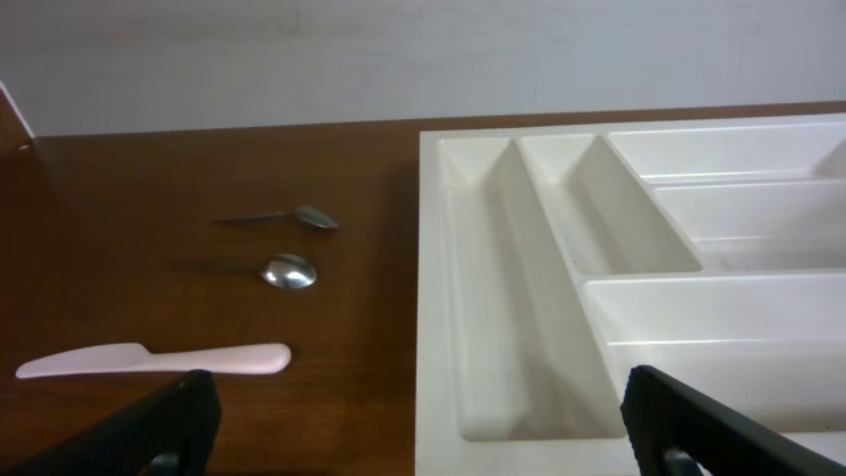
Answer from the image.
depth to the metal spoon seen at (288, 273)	13 inches
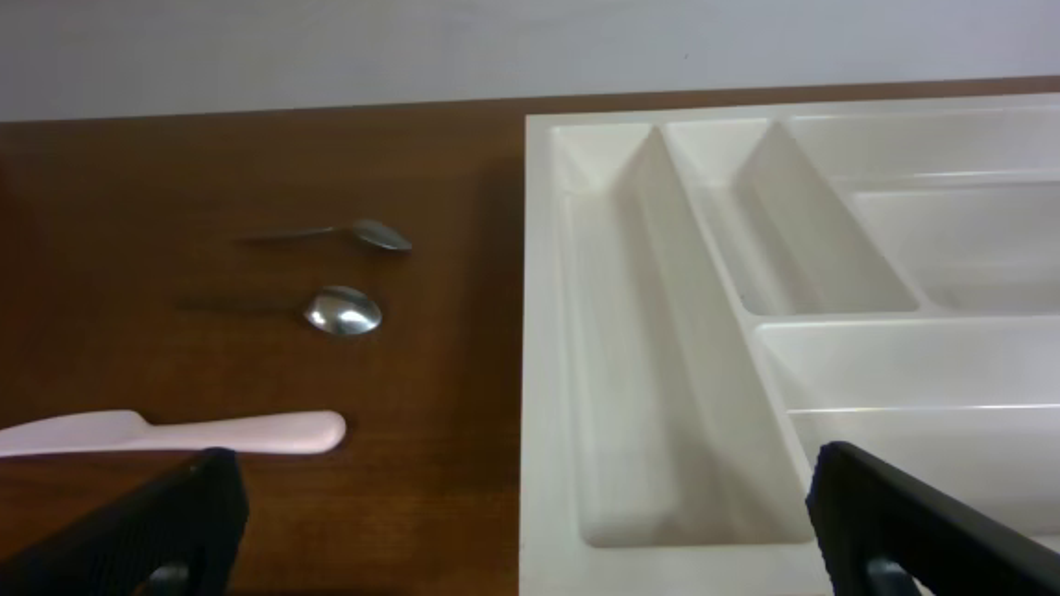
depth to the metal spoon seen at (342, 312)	13 inches
